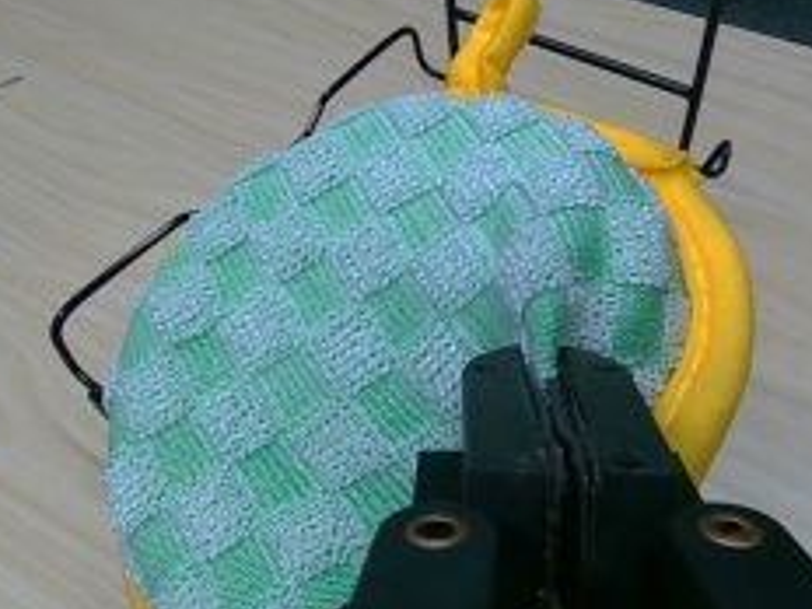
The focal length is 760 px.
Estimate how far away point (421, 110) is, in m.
0.151
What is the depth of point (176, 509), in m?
0.119
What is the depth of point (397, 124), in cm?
14.9
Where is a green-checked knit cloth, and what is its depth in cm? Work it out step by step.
Pixel: (449, 232)
Opposite edges: (113, 506), (625, 164)
Apparent size = √((625 − 113)² + (506 − 164)²) = 616 px
True size ≈ 10.4 cm
Depth = focal length × true size ÷ apparent size = 760 × 10.4 ÷ 616 = 12.8 cm
